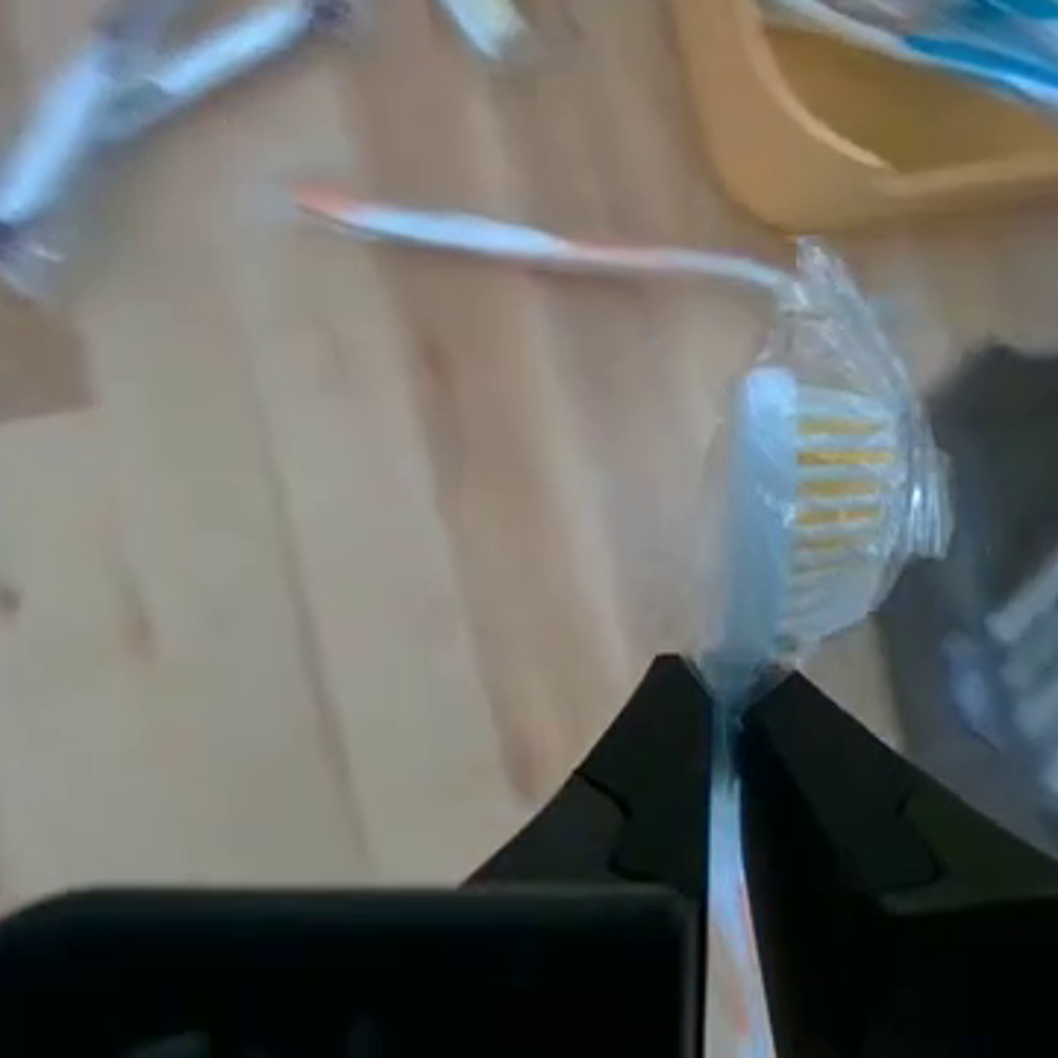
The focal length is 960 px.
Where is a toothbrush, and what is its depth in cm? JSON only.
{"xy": [459, 233], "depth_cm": 28.9}
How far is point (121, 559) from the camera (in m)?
0.267
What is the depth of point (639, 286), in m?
0.303
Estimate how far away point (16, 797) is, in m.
0.256
